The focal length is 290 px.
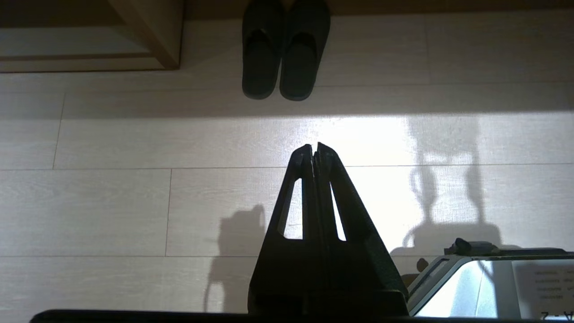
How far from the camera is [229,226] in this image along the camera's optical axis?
2.114ft

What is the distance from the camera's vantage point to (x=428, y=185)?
2.119 feet

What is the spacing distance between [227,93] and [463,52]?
1.881ft

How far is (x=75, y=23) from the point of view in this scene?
0.663m

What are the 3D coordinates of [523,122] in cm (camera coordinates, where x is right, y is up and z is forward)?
(53.3, 9.4, 66.3)

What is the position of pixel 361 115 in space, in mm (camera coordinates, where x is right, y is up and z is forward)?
(168, 111, 679)

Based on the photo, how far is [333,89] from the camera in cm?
69.4

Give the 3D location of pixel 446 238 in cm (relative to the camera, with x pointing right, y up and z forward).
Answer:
(33.7, -16.0, 62.5)

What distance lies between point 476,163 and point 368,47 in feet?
1.201

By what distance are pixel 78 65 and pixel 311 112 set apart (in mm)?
563

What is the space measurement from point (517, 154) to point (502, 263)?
0.387 metres

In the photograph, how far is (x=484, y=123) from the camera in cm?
66.7

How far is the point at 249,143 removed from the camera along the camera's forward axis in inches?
26.69

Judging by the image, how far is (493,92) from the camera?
679 millimetres

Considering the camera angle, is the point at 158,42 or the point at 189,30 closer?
the point at 158,42

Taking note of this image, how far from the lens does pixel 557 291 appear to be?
371mm

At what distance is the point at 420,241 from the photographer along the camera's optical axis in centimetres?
62.5

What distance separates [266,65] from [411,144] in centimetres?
38.1

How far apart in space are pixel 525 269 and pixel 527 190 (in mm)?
345
